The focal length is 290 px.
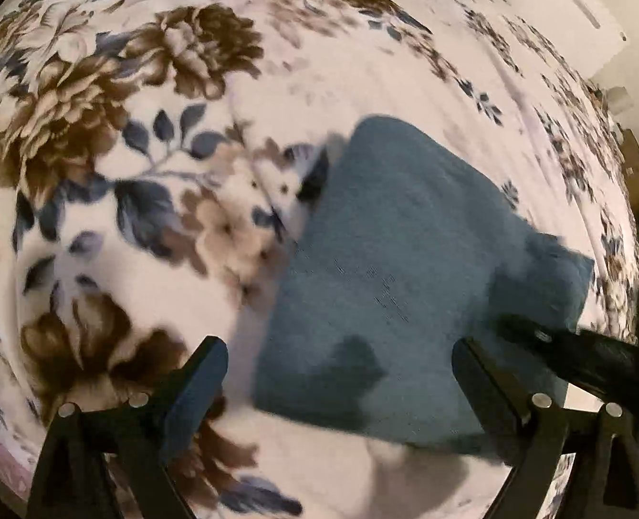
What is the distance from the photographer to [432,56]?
287 millimetres

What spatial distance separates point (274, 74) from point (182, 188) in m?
0.126

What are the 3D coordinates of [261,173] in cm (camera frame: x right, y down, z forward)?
(-4.0, -5.8, 18.9)

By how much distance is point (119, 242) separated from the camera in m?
0.150

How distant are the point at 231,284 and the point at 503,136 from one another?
1.160 ft

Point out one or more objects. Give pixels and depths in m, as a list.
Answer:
- floral bedspread (145, 146): 0.167 m
- blue denim pants (399, 264): 0.168 m

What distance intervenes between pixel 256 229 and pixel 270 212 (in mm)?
15

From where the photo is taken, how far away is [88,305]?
13.6 centimetres

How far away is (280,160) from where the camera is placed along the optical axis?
19.5cm

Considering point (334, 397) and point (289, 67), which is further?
point (289, 67)

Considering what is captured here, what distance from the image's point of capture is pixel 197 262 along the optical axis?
0.166 meters

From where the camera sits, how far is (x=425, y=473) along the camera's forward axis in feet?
0.596

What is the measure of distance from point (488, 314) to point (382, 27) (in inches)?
13.54

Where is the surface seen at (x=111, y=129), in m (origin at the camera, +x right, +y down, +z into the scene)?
(-0.156, -0.094, 0.160)

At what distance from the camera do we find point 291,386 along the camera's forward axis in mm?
147

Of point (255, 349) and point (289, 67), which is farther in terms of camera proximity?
point (289, 67)

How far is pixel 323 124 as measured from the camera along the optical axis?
0.212 metres
